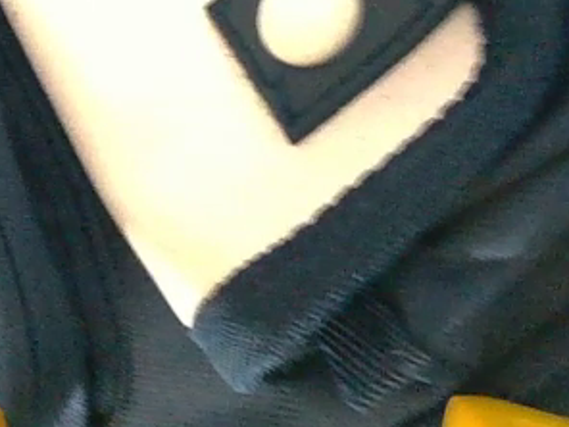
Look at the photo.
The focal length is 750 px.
The scene depth at the spot at pixel <404, 349> is 9.7 centimetres.
In camera coordinates, the spot at pixel <525, 362> has a depth of 9.6 centimetres.
The spot at pixel <175, 124> sits 10.3 centimetres from the camera.
The spot at pixel <346, 120> lies at a distance from the spot at pixel <525, 362> of about 3.7 centimetres.
The depth of the spot at pixel <329, 301> is 9.4 centimetres.
The estimated depth of the spot at pixel <346, 120> from the camera is 9.2 centimetres.
The spot at pixel <31, 343> appears at a camera distance of 10.2 centimetres.
Along the camera's viewing axis, the spot at pixel <504, 191> is 8.9 centimetres out.
